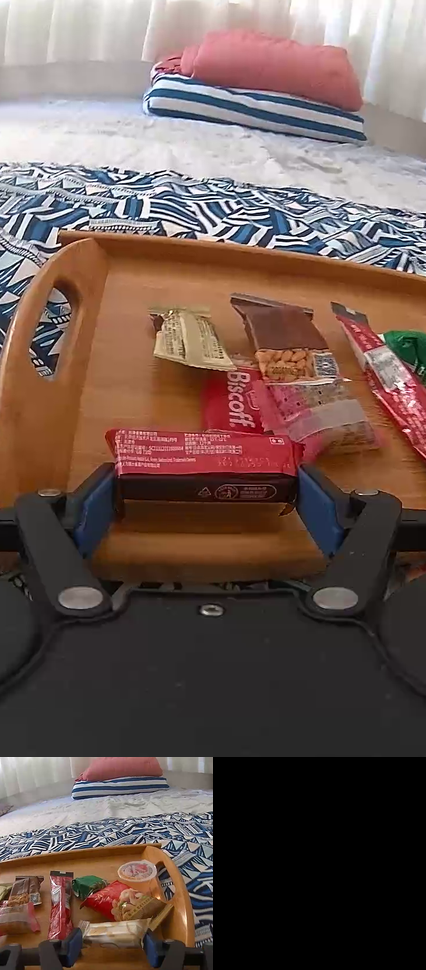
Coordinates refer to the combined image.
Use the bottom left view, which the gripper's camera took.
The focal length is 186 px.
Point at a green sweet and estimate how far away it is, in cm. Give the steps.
Pixel: (90, 885)
Endpoints: (74, 892), (98, 877)
Apparent size = sqrt((98 - 74)^2 + (892 - 877)^2) = 28 px
True size: about 3.8 cm
Depth = focal length * true size / apparent size = 186 * 3.8 / 28 = 25.2 cm
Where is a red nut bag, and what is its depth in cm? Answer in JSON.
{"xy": [119, 902], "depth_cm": 18.3}
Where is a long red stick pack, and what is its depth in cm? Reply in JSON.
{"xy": [60, 902], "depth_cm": 22.1}
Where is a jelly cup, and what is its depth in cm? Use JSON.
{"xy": [137, 873], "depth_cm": 22.4}
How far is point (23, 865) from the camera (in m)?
0.350
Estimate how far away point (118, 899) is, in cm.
18.7
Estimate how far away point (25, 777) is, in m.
1.282
